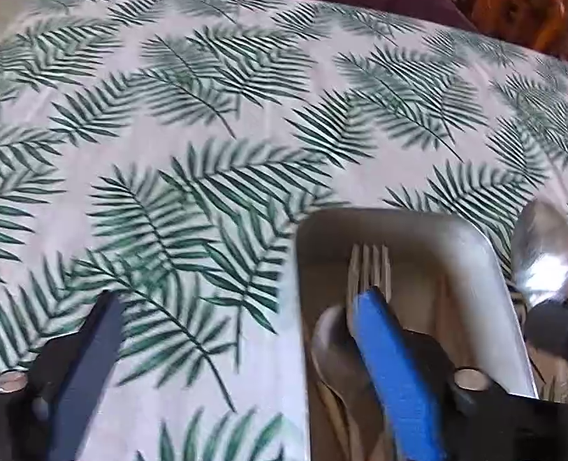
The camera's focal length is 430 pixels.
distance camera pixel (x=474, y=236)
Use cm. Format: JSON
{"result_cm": 23.8}

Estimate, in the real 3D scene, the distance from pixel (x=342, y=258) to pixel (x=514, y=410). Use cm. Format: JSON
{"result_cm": 19.0}

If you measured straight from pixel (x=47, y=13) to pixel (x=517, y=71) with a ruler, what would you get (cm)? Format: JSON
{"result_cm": 64.9}

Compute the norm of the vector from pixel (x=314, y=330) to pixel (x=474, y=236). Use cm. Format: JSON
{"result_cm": 10.9}

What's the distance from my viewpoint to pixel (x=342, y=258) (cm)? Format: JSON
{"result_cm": 26.0}

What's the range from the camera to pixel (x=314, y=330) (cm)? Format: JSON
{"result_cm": 23.6}

